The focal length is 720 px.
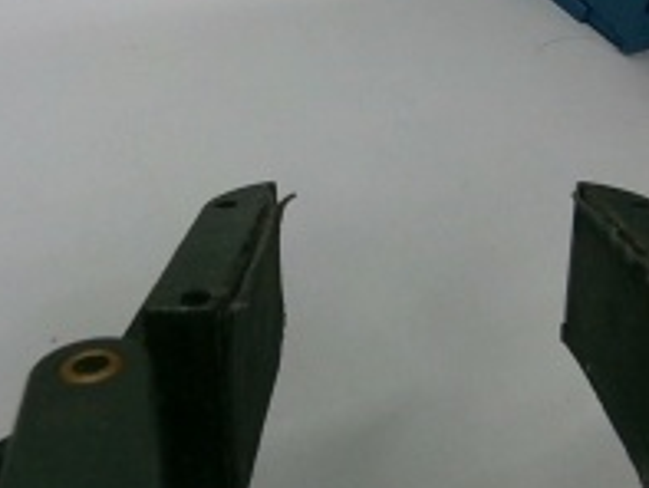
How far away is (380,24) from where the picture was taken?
225 millimetres

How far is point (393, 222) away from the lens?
0.557 feet

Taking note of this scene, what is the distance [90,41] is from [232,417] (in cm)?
16.7

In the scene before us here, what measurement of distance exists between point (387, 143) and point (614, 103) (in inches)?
2.85

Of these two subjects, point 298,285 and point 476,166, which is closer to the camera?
point 298,285

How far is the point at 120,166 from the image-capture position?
0.583 feet

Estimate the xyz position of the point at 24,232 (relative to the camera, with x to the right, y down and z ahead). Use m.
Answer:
(-0.066, -0.003, 0.163)

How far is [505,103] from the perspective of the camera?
7.92 inches

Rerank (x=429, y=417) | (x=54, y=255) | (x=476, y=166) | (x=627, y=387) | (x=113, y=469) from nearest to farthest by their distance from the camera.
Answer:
1. (x=113, y=469)
2. (x=627, y=387)
3. (x=429, y=417)
4. (x=54, y=255)
5. (x=476, y=166)

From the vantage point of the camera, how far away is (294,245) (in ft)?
0.539

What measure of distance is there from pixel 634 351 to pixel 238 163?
0.393 feet

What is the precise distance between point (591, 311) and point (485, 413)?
54 mm

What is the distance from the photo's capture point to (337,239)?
16.6 cm

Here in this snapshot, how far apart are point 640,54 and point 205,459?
20.3 cm

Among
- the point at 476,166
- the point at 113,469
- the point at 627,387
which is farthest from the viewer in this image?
the point at 476,166

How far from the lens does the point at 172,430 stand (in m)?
0.076

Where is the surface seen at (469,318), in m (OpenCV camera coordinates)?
(0.031, 0.016, 0.153)

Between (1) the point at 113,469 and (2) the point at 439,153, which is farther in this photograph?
(2) the point at 439,153

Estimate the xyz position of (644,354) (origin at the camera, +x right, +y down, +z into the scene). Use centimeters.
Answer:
(3.6, 1.2, 7.8)

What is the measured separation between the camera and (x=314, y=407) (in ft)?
0.455

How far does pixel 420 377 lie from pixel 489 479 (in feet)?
0.076

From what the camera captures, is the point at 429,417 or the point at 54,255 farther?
the point at 54,255

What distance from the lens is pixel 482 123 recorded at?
0.195m
